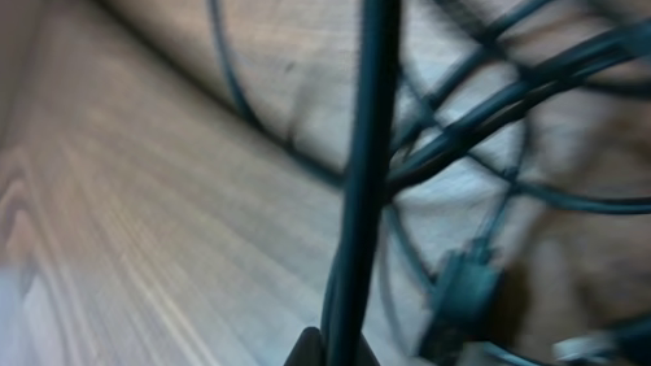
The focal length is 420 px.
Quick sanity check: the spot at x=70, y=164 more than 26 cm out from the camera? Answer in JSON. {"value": true}
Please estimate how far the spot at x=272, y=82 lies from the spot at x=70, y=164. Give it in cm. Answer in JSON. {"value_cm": 26.9}
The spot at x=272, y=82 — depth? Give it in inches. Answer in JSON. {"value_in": 8.0}
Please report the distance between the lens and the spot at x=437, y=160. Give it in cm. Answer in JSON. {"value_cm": 13.4}
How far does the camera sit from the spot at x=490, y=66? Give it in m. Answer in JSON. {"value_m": 0.130}
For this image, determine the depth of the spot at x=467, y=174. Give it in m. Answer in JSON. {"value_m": 0.127}
